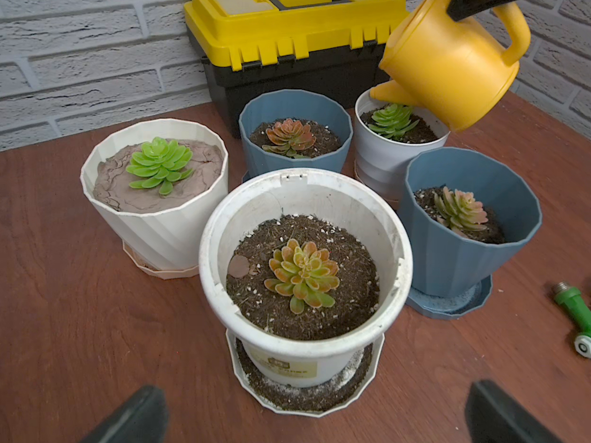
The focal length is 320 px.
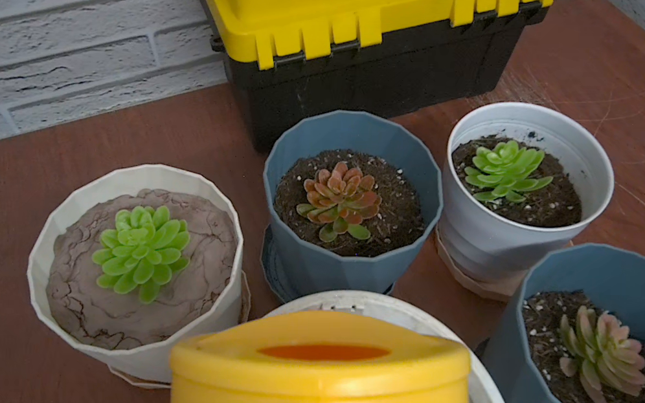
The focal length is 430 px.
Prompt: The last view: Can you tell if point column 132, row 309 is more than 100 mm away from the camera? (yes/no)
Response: yes

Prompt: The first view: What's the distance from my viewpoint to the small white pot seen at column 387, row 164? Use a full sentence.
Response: The distance from the camera to the small white pot seen at column 387, row 164 is 413 mm.

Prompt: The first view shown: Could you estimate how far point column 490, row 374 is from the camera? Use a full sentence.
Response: Point column 490, row 374 appears at a camera distance of 332 mm.

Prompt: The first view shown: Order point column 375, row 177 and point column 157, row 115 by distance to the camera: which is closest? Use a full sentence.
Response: Between point column 375, row 177 and point column 157, row 115, the one that comes first in depth is point column 375, row 177.

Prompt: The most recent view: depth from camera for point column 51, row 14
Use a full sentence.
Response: The image puts point column 51, row 14 at a depth of 490 mm.

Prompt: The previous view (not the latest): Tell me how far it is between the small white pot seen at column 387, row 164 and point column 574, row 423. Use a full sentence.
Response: The distance of the small white pot seen at column 387, row 164 from point column 574, row 423 is about 323 mm.

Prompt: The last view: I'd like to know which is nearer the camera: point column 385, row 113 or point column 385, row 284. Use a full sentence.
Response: In the depth comparison of point column 385, row 113 and point column 385, row 284, the closer one is point column 385, row 284.

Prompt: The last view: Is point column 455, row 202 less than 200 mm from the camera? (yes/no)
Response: no

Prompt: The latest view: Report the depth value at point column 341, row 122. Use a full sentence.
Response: The depth of point column 341, row 122 is 388 mm.

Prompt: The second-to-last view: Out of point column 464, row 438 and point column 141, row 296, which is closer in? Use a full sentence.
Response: Between point column 141, row 296 and point column 464, row 438, the nearer to the camera turns out to be point column 464, row 438.

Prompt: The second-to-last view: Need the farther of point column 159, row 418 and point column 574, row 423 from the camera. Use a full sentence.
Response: Looking at point column 159, row 418 and point column 574, row 423, the one further back is point column 574, row 423.

